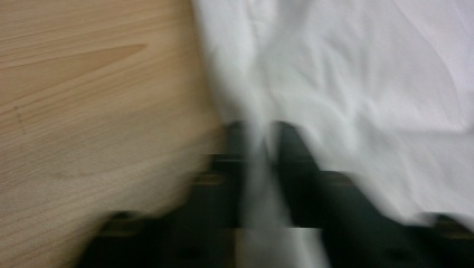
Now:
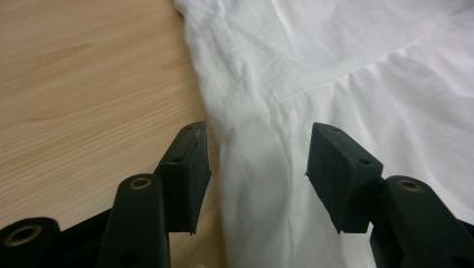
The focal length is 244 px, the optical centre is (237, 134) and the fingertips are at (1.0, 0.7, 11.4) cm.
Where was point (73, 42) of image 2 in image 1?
[116, 41]
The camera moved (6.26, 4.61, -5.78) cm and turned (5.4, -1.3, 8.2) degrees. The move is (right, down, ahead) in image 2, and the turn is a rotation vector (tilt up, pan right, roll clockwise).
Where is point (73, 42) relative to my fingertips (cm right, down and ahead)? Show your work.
Same point in image 1: (116, 41)
Lens distortion: small
Corrected for the turn = (116, 41) rotated by (-5.4, 1.3, -8.2) degrees = (116, 84)
Parallax in x = 116 - 73 = 43 px
Pixels from centre = 116 - 237 = -121 px
Depth = (focal length × move right - pixels from centre × move ahead) / parallax = (244 × 6.26 - (-121) × (-5.78)) / 43 = (1527.44 - 699.38) / 43 = 828.06 / 43 = 19.3 cm
Right of the camera = (x - centre x) × depth / focal length = (73 - 237) × 19.3 / 244 = -13.0 cm
Down from the camera = (y - centre y) × depth / focal length = (42 - 134) × 19.3 / 244 = -7.3 cm
From the fingertips = (right, down, depth) - fingertips = (-13.0, -7.3, 19.3) - (1.0, 0.7, 11.4) = (-14.0, -8.0, 7.9) cm
Would closing now pinch that exact spot? no
